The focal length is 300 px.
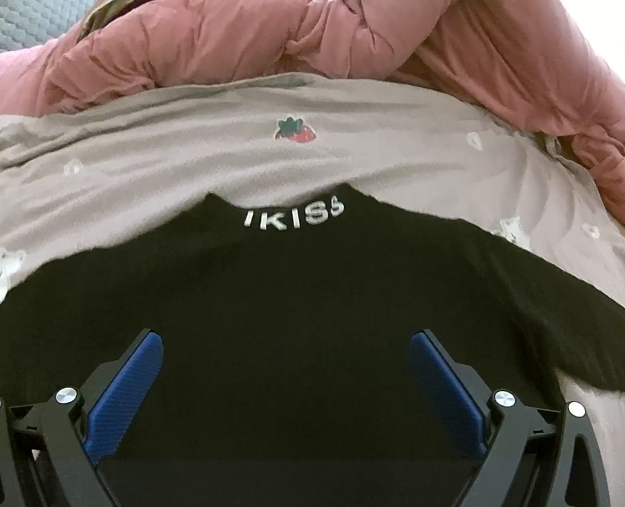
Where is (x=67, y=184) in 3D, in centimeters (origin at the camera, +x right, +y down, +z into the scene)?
(-30.0, -8.7, 27.6)

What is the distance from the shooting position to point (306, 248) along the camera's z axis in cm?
24.3

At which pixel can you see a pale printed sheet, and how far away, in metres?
[166,159], 0.306 metres

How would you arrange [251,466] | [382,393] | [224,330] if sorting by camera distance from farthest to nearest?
[224,330] > [382,393] > [251,466]

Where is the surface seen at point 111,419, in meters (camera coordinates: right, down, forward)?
(-0.056, 0.049, 0.063)

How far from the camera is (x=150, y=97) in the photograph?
1.175 feet

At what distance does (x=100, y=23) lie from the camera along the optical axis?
12.24 inches

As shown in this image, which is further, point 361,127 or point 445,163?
point 361,127

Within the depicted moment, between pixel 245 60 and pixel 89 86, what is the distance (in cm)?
25.1

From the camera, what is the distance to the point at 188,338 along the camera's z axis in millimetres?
182

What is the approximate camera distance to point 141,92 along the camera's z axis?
352 mm

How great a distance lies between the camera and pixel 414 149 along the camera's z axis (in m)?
0.36

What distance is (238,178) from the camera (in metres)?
0.29

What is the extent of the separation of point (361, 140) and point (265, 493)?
37.3 cm

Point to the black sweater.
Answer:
(284, 331)

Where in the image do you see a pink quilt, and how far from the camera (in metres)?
(383,27), 0.355 metres

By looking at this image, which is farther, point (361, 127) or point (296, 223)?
point (361, 127)

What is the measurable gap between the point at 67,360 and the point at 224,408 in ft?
0.40

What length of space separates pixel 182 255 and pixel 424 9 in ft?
1.58

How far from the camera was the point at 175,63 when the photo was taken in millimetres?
350
